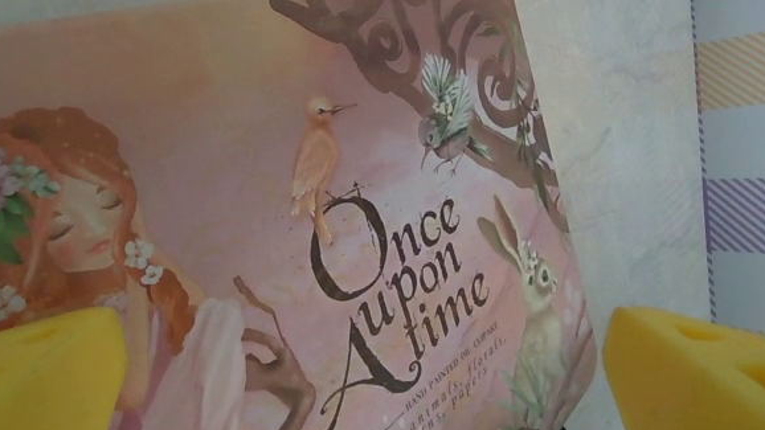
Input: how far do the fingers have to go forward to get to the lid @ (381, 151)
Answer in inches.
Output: 2.5
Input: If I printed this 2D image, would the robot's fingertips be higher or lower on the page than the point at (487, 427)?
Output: higher
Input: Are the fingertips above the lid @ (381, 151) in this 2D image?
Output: no
